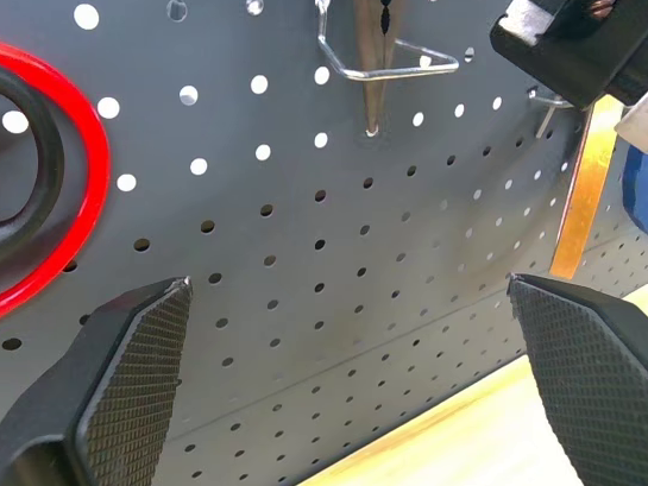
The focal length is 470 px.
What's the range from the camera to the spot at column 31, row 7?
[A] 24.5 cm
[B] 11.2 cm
[B]
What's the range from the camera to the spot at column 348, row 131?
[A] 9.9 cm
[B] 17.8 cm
[B]
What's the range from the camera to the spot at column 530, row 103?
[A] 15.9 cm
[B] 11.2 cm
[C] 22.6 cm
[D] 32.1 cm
[C]
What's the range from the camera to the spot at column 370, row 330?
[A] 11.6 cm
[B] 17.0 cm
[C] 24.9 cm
[C]
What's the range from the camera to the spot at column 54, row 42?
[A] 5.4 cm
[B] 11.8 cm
[B]
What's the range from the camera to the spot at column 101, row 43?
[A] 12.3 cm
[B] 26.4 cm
[A]
